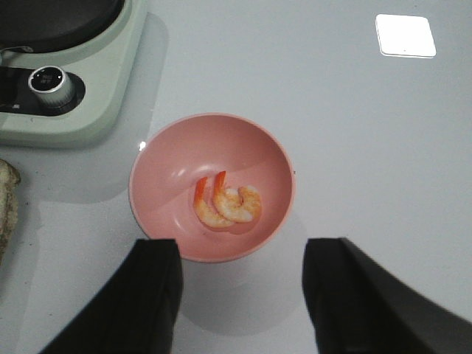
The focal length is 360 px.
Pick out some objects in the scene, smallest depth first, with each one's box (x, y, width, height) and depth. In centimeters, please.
- light green electric stove: [0, 0, 147, 148]; 33.2 cm
- cooked shrimp: [213, 171, 49, 52]; 33.2 cm
- cooked shrimp: [193, 177, 41, 51]; 33.5 cm
- pink bowl: [129, 113, 166, 149]; 33.7 cm
- white square: [375, 14, 61, 44]; 46.3 cm

